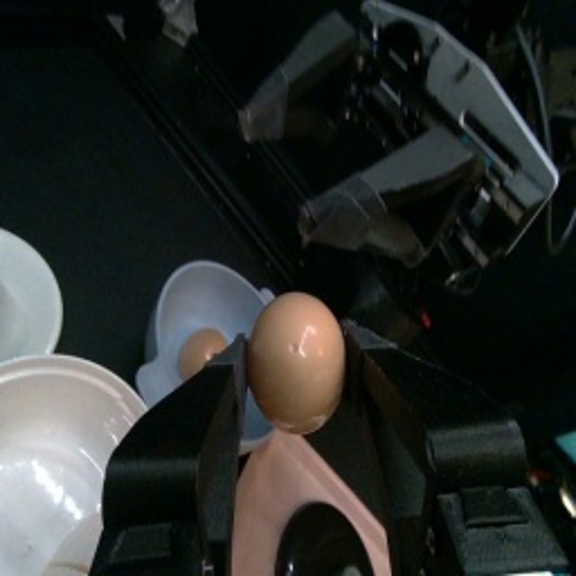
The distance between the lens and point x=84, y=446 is 21.6 centimetres.
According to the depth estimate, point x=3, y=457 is 19.8 centimetres from the camera.
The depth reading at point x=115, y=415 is 20.8 centimetres.
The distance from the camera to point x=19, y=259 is 24.3 centimetres.
